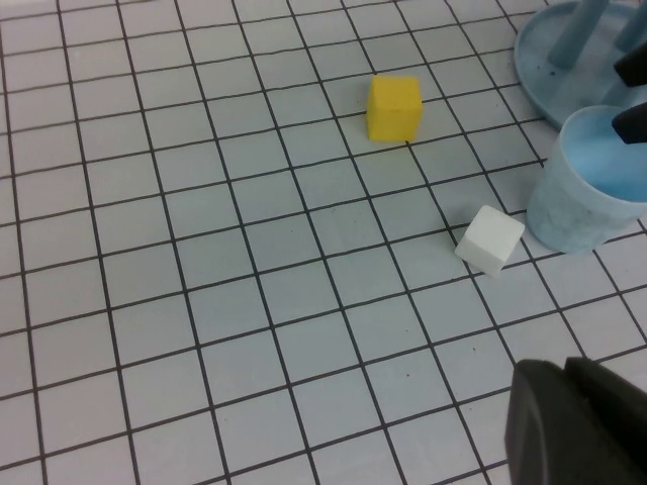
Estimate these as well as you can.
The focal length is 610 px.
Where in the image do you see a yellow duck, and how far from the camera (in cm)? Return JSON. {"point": null, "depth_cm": null}
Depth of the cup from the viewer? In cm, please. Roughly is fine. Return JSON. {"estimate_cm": 41}
